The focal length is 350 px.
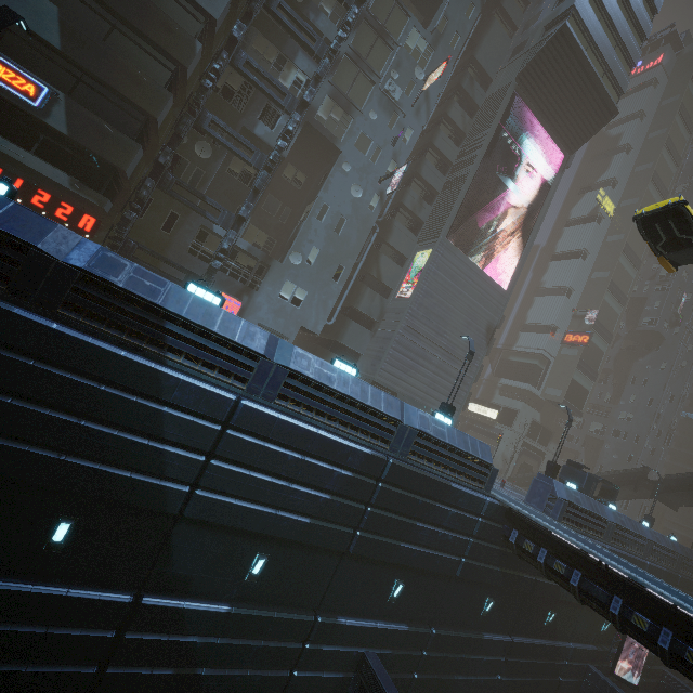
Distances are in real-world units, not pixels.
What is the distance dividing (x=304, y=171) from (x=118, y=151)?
1442 centimetres

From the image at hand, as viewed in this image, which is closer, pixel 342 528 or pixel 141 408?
pixel 141 408

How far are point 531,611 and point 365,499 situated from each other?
13572 millimetres

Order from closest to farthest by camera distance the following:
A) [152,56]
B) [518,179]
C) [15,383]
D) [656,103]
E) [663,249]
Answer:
1. [15,383]
2. [663,249]
3. [152,56]
4. [518,179]
5. [656,103]

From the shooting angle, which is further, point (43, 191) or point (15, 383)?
point (43, 191)

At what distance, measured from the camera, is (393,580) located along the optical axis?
45.2ft

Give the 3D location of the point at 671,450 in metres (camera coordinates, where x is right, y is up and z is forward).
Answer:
(64.33, -20.66, 68.50)

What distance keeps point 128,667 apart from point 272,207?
85.7 ft

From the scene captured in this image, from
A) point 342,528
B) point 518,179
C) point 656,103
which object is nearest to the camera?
point 342,528

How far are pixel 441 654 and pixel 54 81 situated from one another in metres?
30.2

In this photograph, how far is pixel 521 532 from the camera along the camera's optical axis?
15664 millimetres

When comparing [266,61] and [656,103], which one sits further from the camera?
[656,103]

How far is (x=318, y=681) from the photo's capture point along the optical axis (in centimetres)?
1240

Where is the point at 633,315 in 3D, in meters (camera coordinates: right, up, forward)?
(49.08, 5.27, 59.16)

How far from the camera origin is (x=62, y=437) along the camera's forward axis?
8.34 metres

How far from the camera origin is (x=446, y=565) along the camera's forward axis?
14.7 metres

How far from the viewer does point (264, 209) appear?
26.6 m

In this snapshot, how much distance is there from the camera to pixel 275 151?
65.7 ft

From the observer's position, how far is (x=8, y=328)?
7.70 meters

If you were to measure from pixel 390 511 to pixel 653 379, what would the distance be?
197 ft

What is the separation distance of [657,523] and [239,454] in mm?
87656

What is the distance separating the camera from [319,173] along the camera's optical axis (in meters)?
27.3

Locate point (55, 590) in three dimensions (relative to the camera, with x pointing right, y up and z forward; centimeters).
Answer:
(-725, -609, 864)
